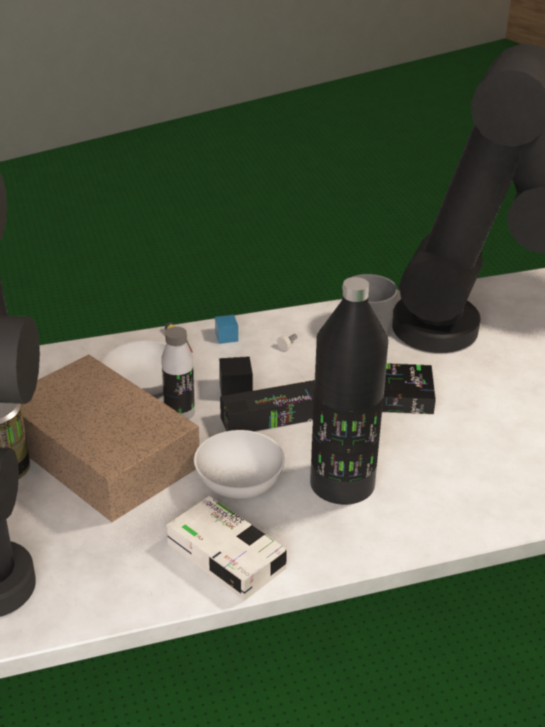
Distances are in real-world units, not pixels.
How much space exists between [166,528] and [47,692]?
2.397 feet

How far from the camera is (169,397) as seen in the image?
1.49 meters

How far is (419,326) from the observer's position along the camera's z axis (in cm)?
166.1

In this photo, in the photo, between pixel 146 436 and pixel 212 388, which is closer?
pixel 146 436

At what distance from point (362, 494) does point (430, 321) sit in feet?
1.32

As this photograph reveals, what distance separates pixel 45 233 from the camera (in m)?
3.31

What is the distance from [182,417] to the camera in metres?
1.40

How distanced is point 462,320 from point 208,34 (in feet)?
8.76

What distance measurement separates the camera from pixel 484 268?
317.0 centimetres

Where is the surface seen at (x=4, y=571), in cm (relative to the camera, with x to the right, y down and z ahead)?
(-30.9, 23.9, 120.3)

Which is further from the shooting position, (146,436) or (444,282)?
(444,282)

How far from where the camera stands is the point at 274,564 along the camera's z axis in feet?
4.10

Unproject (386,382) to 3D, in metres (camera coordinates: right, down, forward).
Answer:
(0.169, 0.028, 1.548)

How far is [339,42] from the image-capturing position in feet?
14.41

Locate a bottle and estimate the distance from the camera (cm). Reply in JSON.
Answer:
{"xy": [178, 373], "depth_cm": 146.0}

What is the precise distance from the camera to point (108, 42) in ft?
12.37

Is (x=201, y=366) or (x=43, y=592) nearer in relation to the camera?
(x=43, y=592)

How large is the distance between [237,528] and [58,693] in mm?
800
